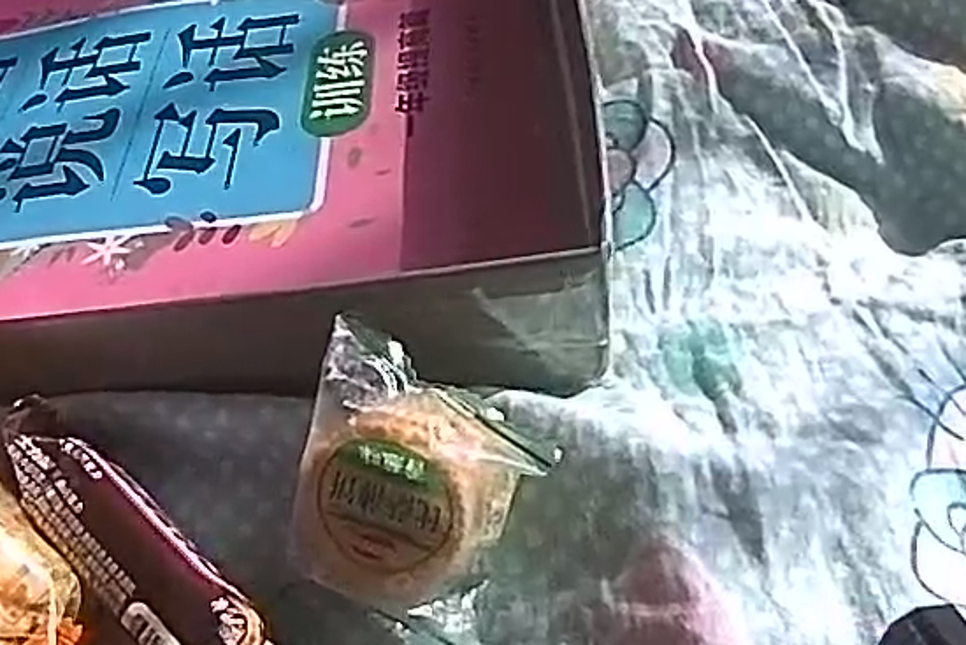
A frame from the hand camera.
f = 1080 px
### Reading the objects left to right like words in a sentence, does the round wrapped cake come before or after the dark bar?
after

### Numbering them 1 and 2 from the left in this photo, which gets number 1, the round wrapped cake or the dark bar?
the dark bar

